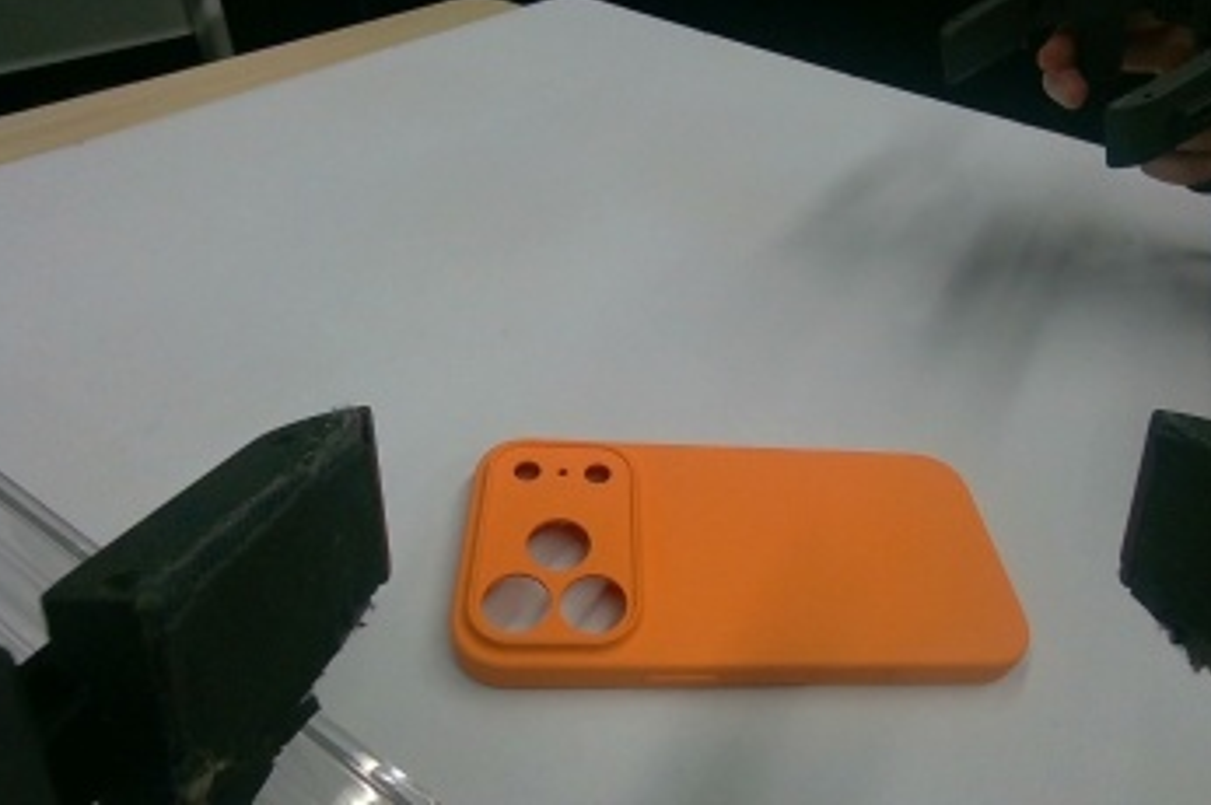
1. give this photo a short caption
orange phone case on a white table
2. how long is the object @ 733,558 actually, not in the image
6.0 inches
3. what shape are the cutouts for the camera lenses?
they're round holes.
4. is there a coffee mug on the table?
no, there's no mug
